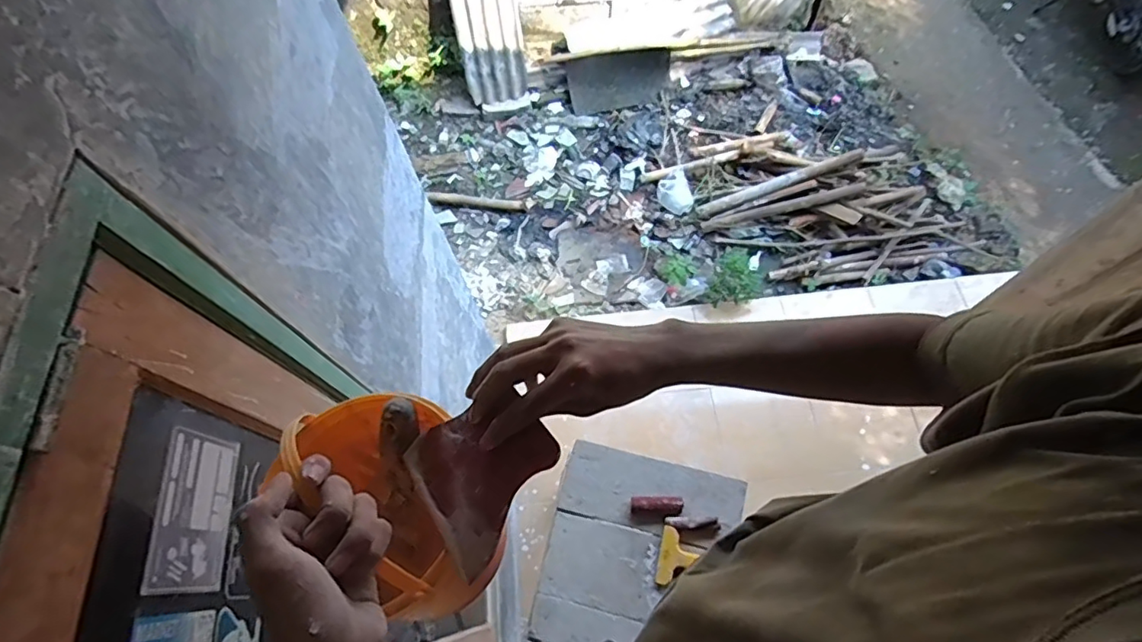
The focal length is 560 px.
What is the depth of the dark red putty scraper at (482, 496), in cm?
39.2
